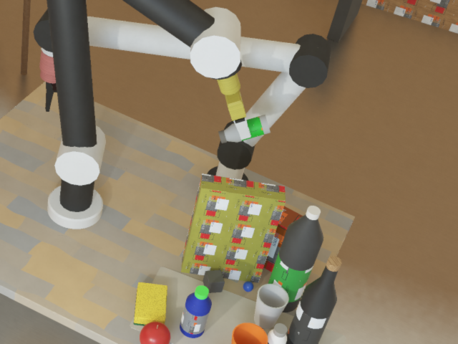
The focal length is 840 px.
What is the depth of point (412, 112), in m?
3.997
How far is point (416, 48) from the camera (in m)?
4.458
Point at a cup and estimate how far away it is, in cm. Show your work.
Position in the image: (270, 304)
Opposite edges: (268, 328), (274, 285)
Apparent size = sqrt((274 - 268)^2 + (328 - 285)^2) = 43 px
Actual size: about 10.4 cm
Depth = focal length * actual size / apparent size = 840 * 10.4 / 43 = 203.2 cm
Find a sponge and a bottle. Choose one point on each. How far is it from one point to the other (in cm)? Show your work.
Sponge: at (150, 304), depth: about 195.5 cm
Bottle: at (195, 312), depth: about 188.1 cm
Difference in the image plane: about 10.9 cm
Depth difference = 195.5 - 188.1 = 7.4 cm
Straight-line distance = sqrt(difference in the image plane^2 + depth difference^2) = sqrt(10.9^2 + 7.4^2) = 13.2 cm
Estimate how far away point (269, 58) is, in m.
2.021
